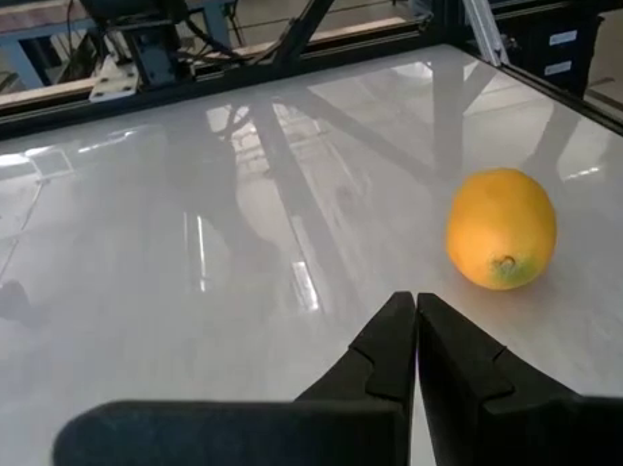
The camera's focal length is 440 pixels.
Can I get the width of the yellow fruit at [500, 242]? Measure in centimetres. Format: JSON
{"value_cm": 5}
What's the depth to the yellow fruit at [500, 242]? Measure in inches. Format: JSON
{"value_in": 8}
